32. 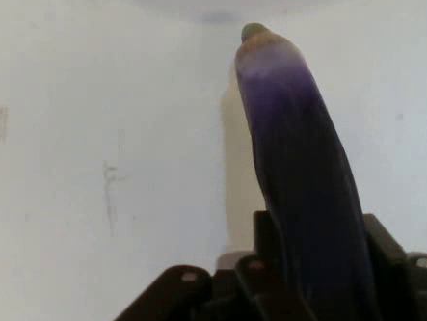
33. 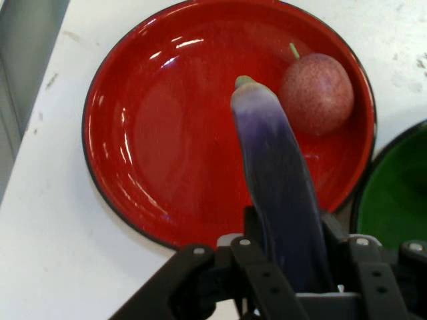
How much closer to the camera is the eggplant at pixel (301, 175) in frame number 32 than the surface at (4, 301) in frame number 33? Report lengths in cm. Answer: 15.8 cm
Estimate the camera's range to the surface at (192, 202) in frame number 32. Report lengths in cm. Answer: 30.1 cm
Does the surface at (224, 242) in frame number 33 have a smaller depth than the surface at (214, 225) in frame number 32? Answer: yes
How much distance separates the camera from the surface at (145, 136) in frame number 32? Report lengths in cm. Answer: 31.0 cm
